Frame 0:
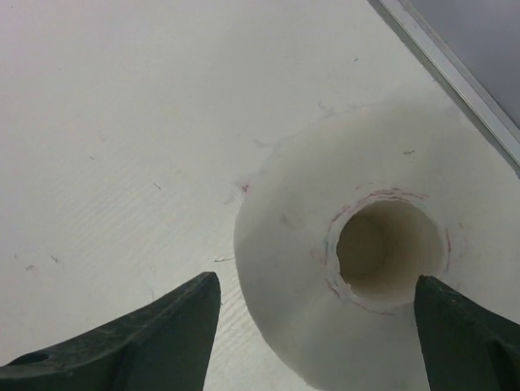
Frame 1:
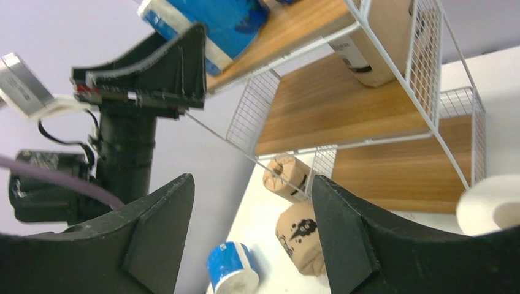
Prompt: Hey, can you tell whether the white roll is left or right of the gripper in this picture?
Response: right

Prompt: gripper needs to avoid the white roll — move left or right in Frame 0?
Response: left

